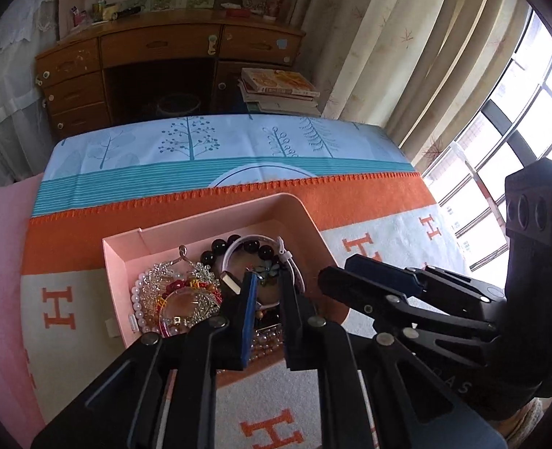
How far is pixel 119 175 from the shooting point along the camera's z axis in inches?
8.73

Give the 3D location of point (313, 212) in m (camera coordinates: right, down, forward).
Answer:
(0.044, -0.014, 0.264)

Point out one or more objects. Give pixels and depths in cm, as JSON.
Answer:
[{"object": "pale blue tree-print sheet", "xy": [203, 145], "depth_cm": 27.8}, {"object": "pink rectangular plastic box", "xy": [297, 214], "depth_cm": 21.3}]

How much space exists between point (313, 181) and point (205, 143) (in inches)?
6.13

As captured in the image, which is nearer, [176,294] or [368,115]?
[176,294]

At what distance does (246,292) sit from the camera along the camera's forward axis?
0.330 feet

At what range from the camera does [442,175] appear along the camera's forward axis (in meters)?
0.55

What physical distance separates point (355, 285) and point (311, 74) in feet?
3.06

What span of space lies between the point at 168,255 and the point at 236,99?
78.3cm

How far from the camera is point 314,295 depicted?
20.6 cm

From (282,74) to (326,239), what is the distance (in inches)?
28.70

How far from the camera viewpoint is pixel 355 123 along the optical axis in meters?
0.42

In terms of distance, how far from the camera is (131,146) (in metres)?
0.25

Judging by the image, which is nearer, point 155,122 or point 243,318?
point 243,318

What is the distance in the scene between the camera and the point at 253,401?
149mm

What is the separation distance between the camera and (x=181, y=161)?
0.843 ft

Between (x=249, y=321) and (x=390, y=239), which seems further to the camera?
(x=390, y=239)

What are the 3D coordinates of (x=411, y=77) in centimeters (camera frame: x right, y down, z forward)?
(31.8, -33.5, 36.2)
